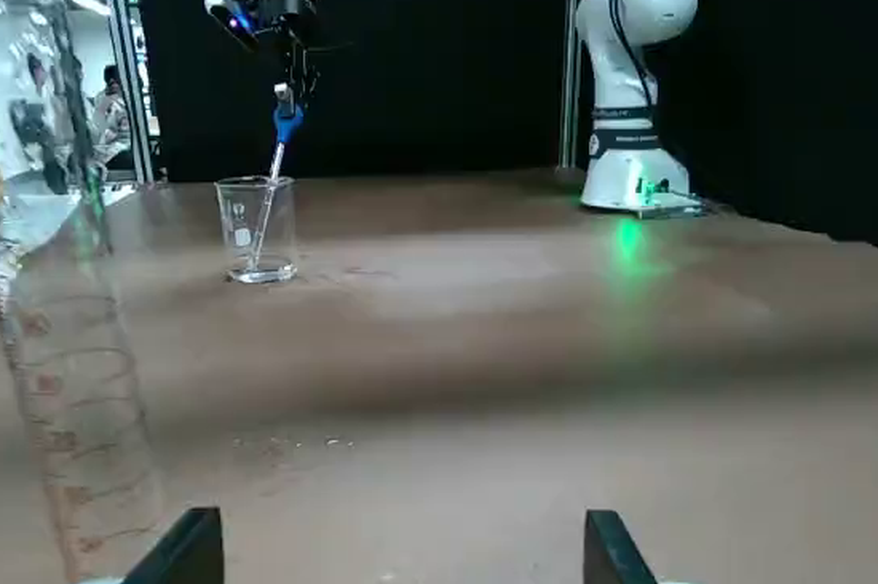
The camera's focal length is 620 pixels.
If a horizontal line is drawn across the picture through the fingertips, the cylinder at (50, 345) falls above it.
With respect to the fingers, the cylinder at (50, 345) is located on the left.
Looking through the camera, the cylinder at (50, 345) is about 15.1 cm away.
